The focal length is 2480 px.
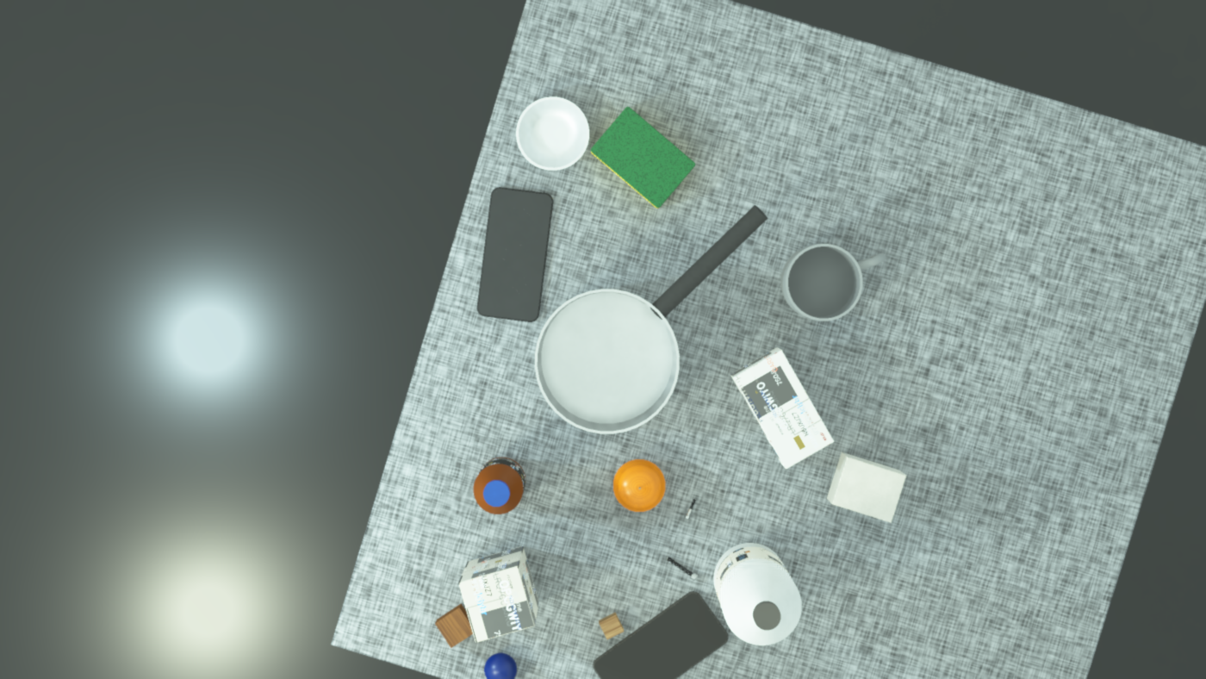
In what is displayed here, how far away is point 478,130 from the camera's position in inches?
143.26

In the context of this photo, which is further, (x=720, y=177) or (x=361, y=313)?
(x=361, y=313)

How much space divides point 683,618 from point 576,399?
29.5 centimetres

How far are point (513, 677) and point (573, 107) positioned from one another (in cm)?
68.9

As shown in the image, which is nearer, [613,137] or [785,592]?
[785,592]

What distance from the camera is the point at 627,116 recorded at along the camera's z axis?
294.7 cm

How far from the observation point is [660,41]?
9.787 feet

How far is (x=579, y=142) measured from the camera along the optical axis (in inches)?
117.13

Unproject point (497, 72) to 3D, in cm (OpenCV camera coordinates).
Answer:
(-15.5, -39.1, 363.6)

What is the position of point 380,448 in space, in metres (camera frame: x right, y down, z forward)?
(-0.329, 0.161, 3.655)

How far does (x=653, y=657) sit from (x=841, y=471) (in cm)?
32.3

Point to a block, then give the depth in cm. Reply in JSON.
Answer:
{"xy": [611, 626], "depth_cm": 298.5}

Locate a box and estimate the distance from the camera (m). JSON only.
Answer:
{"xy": [866, 487], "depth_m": 2.932}

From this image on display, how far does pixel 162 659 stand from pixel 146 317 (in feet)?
1.662

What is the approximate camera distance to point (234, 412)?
11.986 feet

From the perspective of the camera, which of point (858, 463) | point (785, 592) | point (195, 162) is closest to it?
point (785, 592)

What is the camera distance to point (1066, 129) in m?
2.987

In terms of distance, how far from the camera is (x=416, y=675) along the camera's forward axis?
3667 mm

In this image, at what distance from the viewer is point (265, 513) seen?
365.9cm
